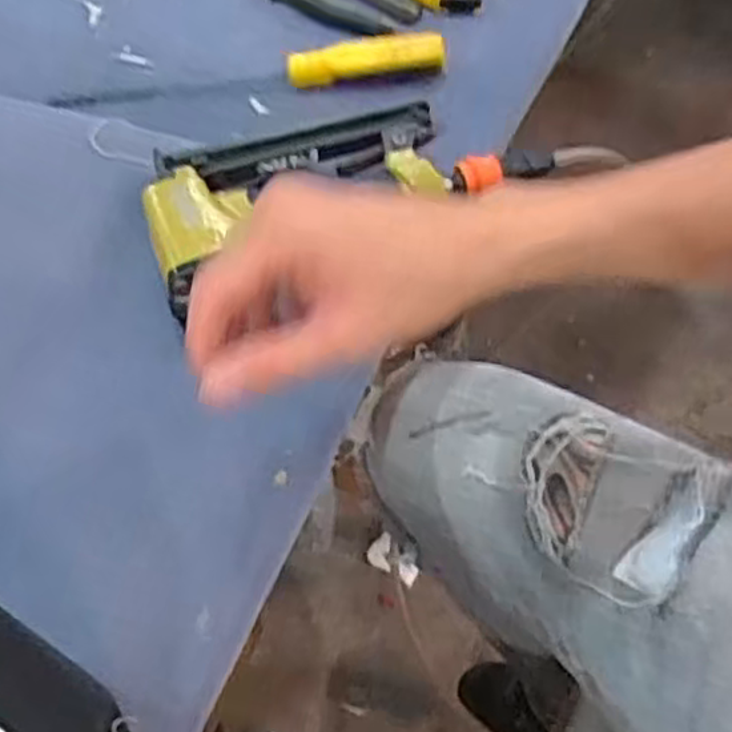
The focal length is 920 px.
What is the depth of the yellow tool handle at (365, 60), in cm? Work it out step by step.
Edges: (284, 70), (445, 49)
True span: about 11.8 cm
Span in the image = sqrt((445 - 284)^2 + (70 - 49)^2) = 162 px
Depth = focal length * true span / span in the image = 920 * 11.8 / 162 = 67.0 cm
